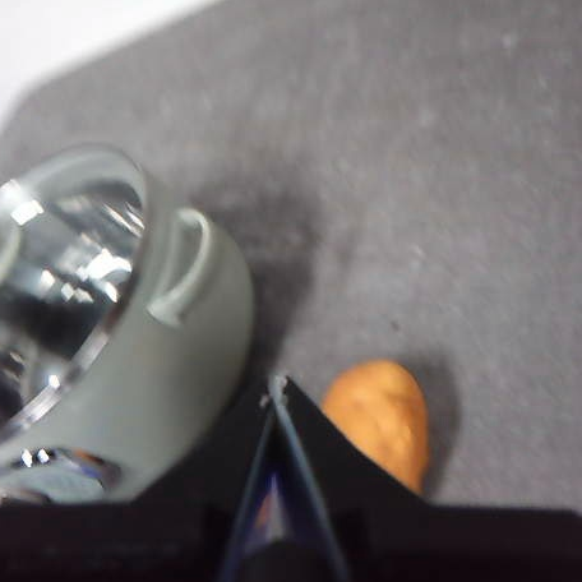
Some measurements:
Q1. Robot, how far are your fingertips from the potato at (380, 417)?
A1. Around 185 millimeters to the potato at (380, 417).

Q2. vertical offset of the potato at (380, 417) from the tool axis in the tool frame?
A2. Move the gripper 105 millimeters down.

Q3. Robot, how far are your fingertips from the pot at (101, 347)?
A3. Around 212 millimeters to the pot at (101, 347).

